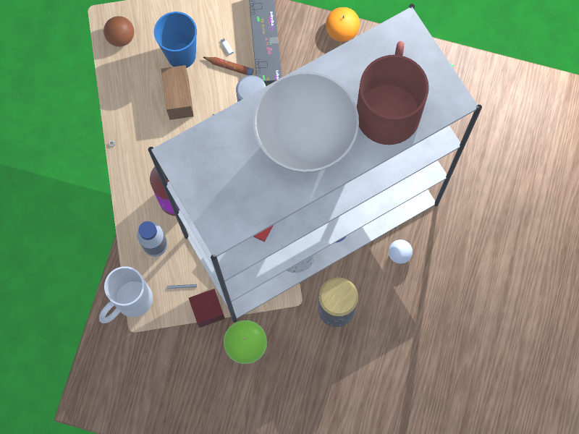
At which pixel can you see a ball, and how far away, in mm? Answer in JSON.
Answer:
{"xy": [119, 31], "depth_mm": 2080}

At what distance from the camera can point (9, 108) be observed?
2905 mm

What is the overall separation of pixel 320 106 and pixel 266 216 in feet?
0.56

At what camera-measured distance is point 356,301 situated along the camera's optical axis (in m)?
1.88

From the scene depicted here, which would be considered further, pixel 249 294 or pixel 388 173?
pixel 249 294

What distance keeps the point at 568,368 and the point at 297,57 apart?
0.75 m

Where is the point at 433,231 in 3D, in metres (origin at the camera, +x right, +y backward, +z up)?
(0.259, -2.038, -0.025)

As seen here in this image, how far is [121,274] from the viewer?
6.379 ft

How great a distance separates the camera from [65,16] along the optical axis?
9.739ft

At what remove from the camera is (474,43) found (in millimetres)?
2939

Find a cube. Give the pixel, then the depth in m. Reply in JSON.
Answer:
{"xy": [206, 308], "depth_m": 1.954}

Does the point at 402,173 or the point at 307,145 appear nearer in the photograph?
the point at 307,145

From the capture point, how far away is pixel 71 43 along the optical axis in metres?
2.95

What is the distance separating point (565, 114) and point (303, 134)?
73.9 cm

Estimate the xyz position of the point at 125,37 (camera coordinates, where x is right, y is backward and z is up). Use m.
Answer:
(-0.303, -2.090, 0.332)

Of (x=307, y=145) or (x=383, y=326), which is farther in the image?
(x=383, y=326)

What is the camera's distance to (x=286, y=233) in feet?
5.53

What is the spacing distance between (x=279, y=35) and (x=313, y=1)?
0.87 m

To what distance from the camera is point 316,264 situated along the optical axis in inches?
79.28
